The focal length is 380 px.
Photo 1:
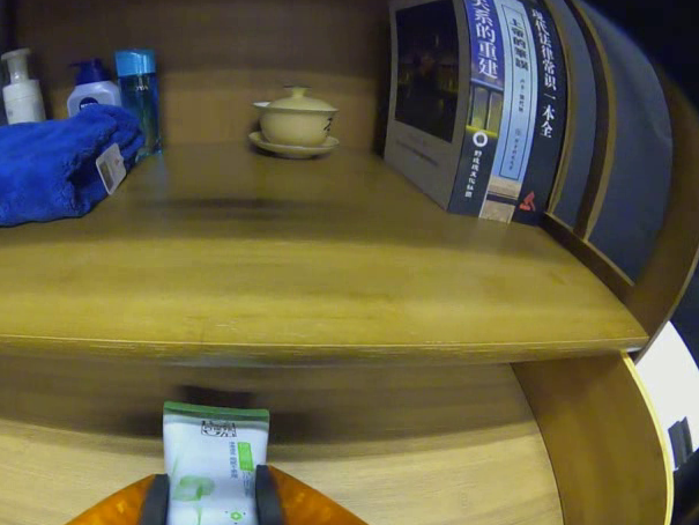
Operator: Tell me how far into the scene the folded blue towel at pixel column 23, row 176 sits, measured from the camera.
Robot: 6.9 inches.
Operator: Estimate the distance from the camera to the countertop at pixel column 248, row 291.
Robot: 6.7 inches.
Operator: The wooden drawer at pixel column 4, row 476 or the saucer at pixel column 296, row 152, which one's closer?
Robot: The wooden drawer.
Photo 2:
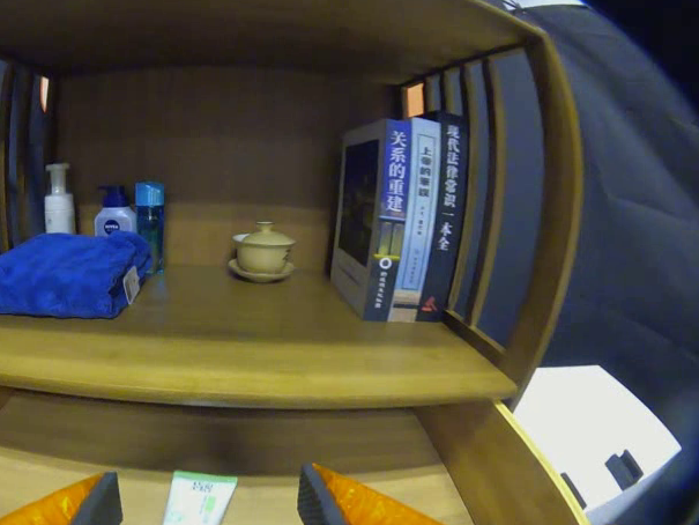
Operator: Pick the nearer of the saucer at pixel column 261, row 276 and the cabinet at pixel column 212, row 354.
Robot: The cabinet.
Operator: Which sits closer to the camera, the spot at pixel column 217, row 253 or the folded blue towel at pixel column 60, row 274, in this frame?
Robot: The folded blue towel at pixel column 60, row 274.
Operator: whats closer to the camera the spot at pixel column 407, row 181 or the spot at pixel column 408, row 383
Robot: The spot at pixel column 408, row 383.
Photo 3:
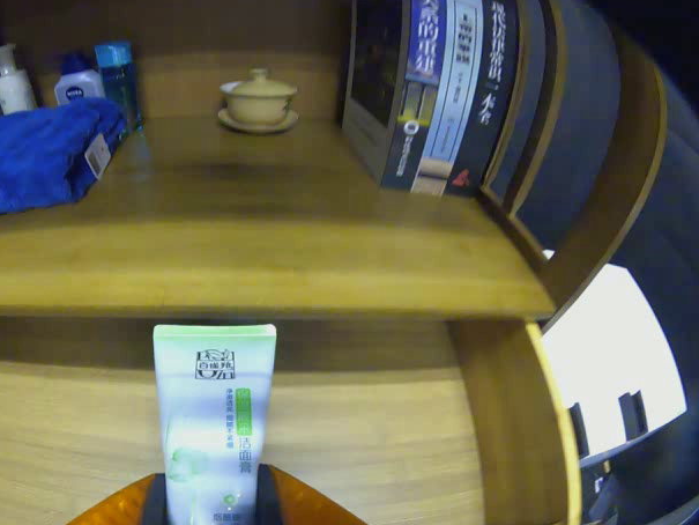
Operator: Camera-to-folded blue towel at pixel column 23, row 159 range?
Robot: 8.8 inches.
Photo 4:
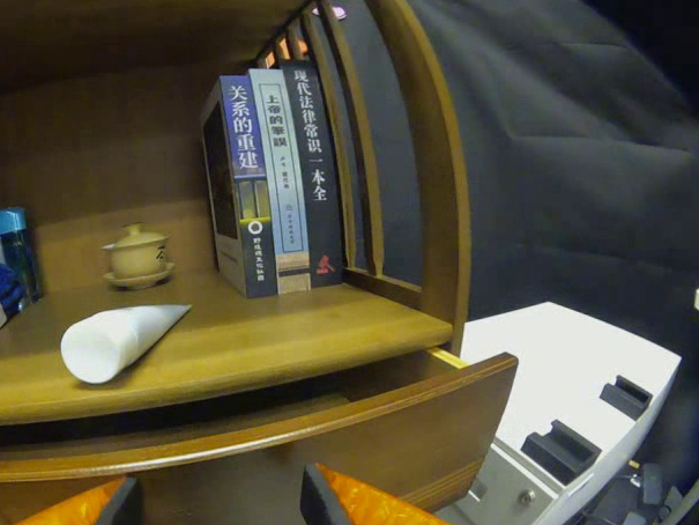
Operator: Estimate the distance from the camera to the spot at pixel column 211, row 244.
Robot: 21.8 inches.
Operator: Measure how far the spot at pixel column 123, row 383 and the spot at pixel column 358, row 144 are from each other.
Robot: 14.0 inches.
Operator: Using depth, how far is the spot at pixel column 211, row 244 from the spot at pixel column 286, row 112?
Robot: 11.2 inches.
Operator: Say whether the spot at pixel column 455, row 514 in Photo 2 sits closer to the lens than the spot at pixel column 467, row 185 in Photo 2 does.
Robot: Yes.
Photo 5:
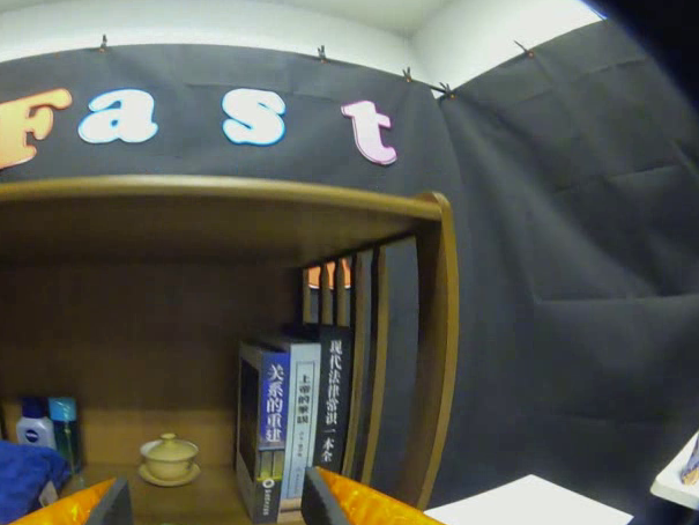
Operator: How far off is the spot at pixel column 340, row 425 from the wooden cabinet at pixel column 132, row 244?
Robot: 14.9 inches.
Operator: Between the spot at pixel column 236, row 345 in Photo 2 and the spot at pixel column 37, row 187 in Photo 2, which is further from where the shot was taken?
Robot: The spot at pixel column 37, row 187 in Photo 2.
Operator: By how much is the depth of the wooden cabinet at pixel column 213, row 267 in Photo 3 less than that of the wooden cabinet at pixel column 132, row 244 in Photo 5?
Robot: 7.3 inches.
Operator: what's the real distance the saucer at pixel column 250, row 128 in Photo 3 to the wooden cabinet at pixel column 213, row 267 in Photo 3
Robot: 10.2 inches.
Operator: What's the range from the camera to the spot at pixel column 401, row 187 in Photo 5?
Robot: 37.0 inches.
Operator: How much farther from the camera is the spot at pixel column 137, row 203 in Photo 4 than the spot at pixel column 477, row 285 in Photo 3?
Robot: 7.8 inches.
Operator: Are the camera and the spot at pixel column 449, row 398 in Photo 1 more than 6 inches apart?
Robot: Yes.
